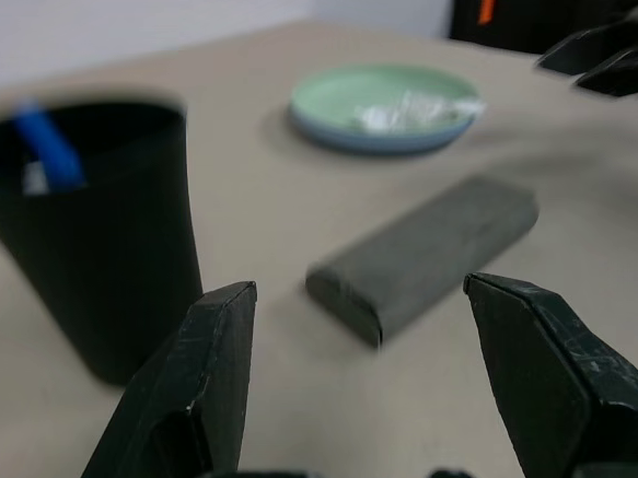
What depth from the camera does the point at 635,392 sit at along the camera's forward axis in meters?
0.060

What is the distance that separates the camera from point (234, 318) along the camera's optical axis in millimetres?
79

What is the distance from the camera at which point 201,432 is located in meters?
0.060

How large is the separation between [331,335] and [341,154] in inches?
7.46

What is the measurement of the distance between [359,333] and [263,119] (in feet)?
0.905

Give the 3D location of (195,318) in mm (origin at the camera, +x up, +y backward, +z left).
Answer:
(-14, -75, 21)

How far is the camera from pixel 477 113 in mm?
404

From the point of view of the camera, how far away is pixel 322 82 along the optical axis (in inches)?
17.92

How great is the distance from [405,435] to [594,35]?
29.3 centimetres

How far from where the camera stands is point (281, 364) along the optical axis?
0.193 meters

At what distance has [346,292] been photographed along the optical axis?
0.209 meters

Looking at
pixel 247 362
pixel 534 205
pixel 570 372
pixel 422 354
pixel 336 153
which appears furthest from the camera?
pixel 336 153

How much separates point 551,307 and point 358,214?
0.213 meters

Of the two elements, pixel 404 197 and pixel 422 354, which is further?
pixel 404 197

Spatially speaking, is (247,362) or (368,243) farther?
(368,243)

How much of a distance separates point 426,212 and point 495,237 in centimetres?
4.2

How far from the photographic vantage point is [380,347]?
19.7cm

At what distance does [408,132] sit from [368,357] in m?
0.216

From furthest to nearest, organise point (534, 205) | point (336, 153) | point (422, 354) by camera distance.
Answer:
point (336, 153), point (534, 205), point (422, 354)

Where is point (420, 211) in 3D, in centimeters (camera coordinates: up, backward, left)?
(1.6, -25.7, -6.0)

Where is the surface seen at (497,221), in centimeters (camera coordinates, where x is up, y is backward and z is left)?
(1.0, -25.3, -10.5)

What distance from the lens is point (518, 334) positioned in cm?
7.9

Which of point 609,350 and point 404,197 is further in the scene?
point 404,197
